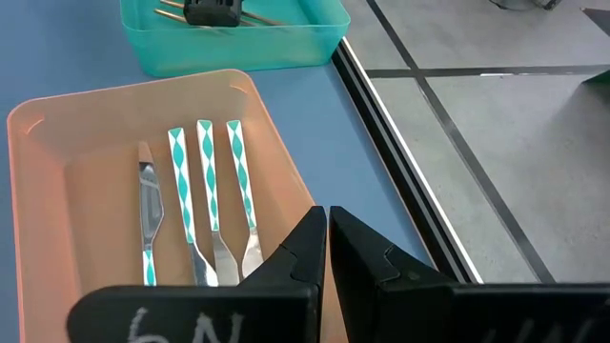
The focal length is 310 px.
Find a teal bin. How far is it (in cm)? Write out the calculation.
Position in the image: (181, 49)
Opposite edges: (129, 38), (340, 38)
Size in the image = 340 - 129 = 211 px
True size ≈ 24.8 cm
Distance from the camera = focal length · true size / size in the image = 310 · 24.8 / 211 = 36.4 cm
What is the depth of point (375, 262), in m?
0.067
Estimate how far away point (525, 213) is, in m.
1.429
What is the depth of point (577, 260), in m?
1.352
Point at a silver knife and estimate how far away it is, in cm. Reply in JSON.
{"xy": [151, 205], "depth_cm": 27.5}
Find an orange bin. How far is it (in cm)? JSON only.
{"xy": [77, 132], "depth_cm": 27.0}
